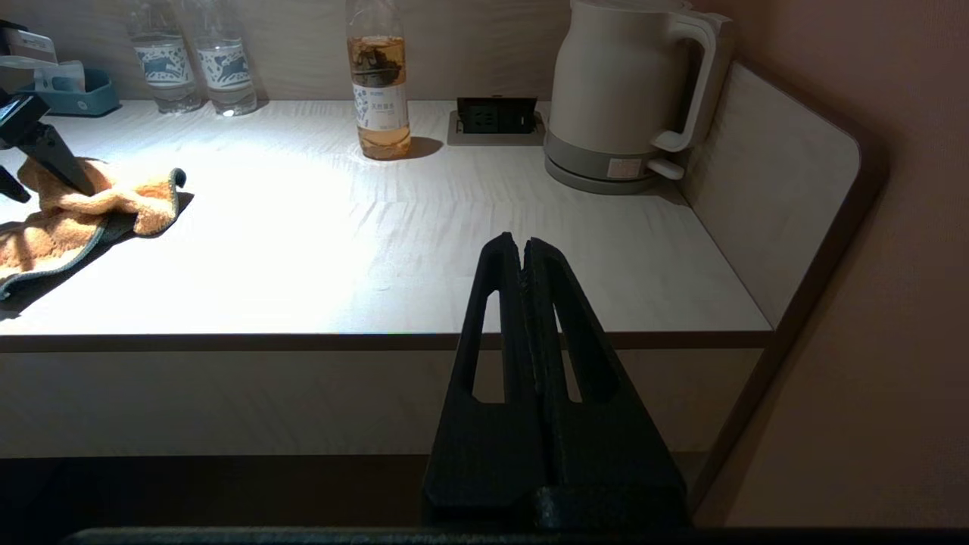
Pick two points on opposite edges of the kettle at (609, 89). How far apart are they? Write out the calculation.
Physical span ≈ 17.0 cm
Edges: (554, 75), (712, 115)
Span in the image = √((712 - 554)² + (115 - 75)²) = 163 px
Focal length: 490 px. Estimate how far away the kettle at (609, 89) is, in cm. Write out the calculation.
Depth = focal length · physical span / span in the image = 490 · 17.0 / 163 = 51.1 cm
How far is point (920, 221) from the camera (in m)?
0.290
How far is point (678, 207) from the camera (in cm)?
53.0
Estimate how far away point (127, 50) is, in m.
0.729
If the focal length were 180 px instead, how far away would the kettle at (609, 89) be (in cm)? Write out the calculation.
Depth = focal length · physical span / span in the image = 180 · 17.0 / 163 = 18.8 cm
